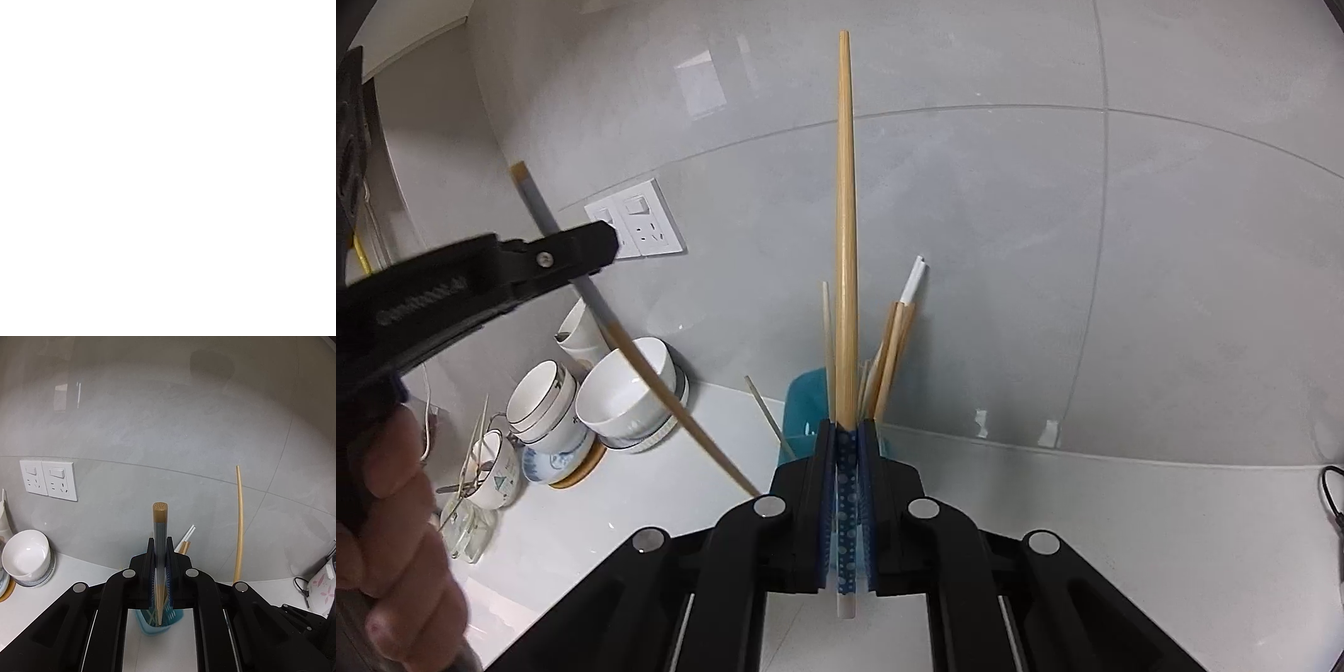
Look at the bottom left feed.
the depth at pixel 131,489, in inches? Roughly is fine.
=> 11 inches.
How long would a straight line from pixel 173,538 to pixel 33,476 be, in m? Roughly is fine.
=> 0.36 metres.
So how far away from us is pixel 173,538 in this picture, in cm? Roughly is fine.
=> 35 centimetres.
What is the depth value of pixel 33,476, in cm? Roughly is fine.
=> 26 centimetres.
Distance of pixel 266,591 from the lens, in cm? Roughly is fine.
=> 44 centimetres.
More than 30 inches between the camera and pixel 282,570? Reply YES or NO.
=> NO.
